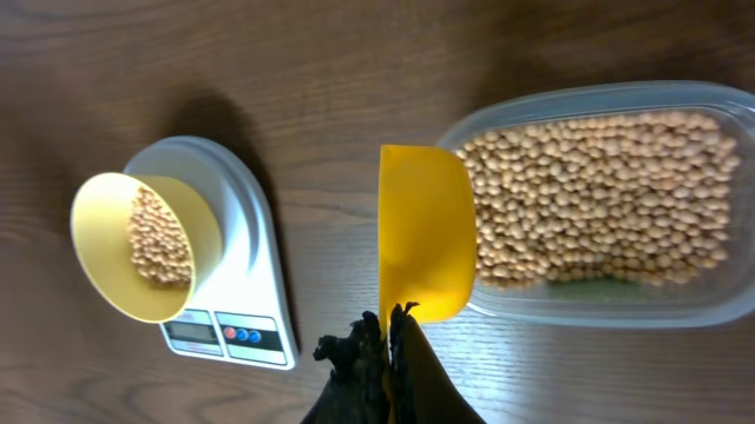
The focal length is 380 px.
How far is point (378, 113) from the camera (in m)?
0.28
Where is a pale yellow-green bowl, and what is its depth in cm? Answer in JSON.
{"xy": [150, 304], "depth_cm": 30.9}
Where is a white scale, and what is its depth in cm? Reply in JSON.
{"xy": [231, 328], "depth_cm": 35.8}
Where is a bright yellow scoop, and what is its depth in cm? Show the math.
Location: (426, 216)
Edge pixels: (427, 147), (427, 320)
Span in pixels = 320 - 147 = 173 px
Actual span ≈ 5.4 cm
Depth = focal length · actual span / span in pixels = 380 · 5.4 / 173 = 11.9 cm
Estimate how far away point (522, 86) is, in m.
0.25
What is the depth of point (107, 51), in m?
0.35
